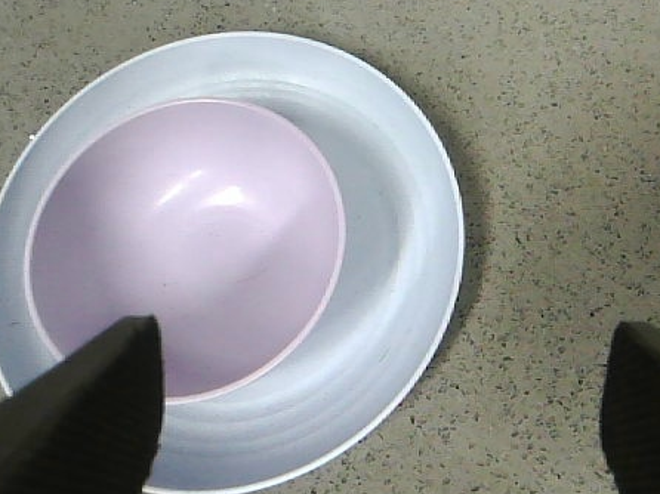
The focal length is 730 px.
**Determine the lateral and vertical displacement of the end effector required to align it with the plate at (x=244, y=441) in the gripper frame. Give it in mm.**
59 to the left / 139 down

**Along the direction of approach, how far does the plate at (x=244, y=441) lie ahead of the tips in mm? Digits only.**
149

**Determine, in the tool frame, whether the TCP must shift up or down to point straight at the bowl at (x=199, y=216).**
down

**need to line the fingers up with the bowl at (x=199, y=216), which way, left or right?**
left

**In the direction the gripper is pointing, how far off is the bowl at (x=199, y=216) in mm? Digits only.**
230

